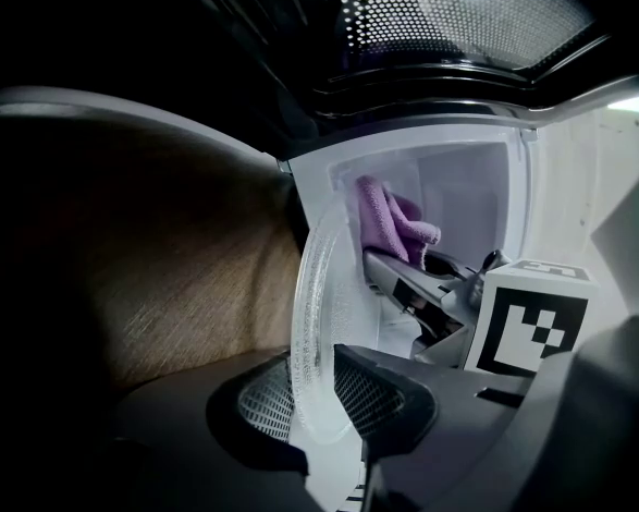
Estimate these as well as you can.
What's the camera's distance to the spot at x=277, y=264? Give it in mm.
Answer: The spot at x=277, y=264 sits 128 millimetres from the camera.
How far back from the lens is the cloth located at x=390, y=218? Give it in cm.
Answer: The z-distance from the camera to the cloth located at x=390, y=218 is 14.6 centimetres.
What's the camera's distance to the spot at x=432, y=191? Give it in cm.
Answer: Seen from the camera, the spot at x=432, y=191 lies at a depth of 29.5 centimetres.
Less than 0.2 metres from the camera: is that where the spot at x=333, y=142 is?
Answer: yes
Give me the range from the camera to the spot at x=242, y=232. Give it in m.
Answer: In this image, the depth of the spot at x=242, y=232 is roughly 0.094 metres.
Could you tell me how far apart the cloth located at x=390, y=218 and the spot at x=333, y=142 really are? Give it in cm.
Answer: The cloth located at x=390, y=218 and the spot at x=333, y=142 sit about 8.3 centimetres from each other.
